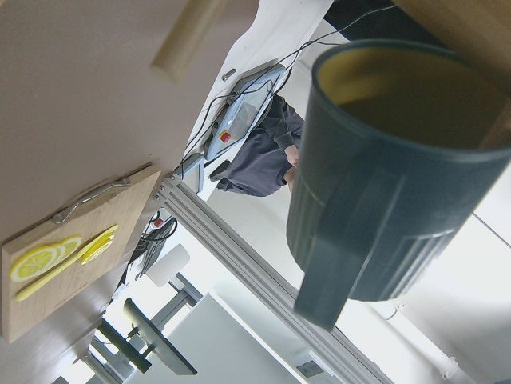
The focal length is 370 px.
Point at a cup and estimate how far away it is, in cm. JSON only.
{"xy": [394, 172], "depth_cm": 12.3}
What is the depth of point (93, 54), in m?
0.300
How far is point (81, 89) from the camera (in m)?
0.322
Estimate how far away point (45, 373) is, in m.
1.137
